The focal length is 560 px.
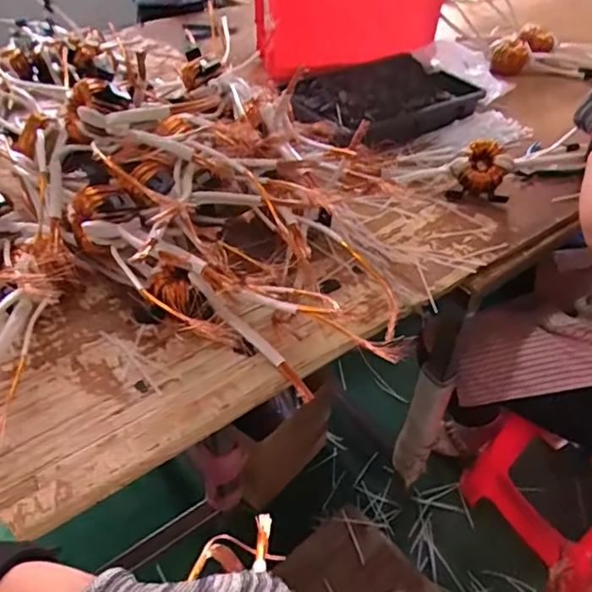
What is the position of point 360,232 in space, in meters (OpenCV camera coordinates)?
(0.103, -0.101, 0.896)

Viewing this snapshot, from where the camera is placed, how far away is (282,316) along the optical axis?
0.738 meters

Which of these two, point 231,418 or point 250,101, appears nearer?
point 231,418

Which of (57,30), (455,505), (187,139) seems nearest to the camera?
(187,139)

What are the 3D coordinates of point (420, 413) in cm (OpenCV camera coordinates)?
(24.1, 22.8, 108.3)

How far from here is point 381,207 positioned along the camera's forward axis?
94.6cm

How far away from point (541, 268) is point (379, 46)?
0.620 m

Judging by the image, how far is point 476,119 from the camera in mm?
1144

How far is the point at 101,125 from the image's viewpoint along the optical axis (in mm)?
783

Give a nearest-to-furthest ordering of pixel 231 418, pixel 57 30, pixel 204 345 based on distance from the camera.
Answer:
1. pixel 231 418
2. pixel 204 345
3. pixel 57 30

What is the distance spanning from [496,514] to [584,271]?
0.611m

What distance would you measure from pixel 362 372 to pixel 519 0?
1.180 meters

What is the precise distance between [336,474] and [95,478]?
0.927 meters

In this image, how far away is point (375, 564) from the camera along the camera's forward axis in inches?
42.82

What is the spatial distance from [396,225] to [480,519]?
2.628 feet

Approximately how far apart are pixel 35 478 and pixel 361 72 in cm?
95.9

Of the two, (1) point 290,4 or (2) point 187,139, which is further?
(1) point 290,4

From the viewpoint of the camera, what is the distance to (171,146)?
0.760m

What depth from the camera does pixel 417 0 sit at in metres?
1.232

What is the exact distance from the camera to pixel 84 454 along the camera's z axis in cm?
59.4

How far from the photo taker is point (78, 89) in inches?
32.77

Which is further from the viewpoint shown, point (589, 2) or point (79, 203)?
point (589, 2)

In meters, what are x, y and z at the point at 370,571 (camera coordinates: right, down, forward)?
(0.142, 0.530, 1.080)
